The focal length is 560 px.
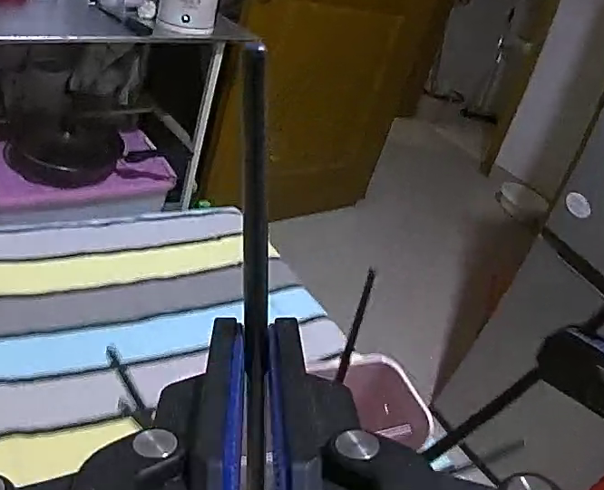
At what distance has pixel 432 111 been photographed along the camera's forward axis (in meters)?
3.592

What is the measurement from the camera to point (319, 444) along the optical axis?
8.4cm

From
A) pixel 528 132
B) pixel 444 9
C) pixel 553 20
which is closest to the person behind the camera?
pixel 553 20

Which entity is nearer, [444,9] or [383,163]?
[383,163]

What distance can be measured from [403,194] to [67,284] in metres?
2.191

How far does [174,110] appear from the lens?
159.2 centimetres

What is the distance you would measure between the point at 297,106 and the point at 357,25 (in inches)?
13.14

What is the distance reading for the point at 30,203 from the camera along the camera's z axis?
119.7 cm

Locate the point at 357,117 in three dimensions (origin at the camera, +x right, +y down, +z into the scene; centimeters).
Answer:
(20.8, -46.5, 200.6)

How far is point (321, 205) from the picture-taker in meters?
2.185

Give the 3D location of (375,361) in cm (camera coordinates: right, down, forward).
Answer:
(4.8, 7.6, 35.7)

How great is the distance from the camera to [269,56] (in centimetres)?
155.7

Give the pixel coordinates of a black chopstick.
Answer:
[255,190]

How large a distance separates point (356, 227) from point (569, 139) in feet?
4.588

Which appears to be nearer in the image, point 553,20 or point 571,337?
point 571,337

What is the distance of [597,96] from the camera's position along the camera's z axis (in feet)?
8.263

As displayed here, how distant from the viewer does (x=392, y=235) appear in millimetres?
2245

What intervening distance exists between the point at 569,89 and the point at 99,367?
9.346ft
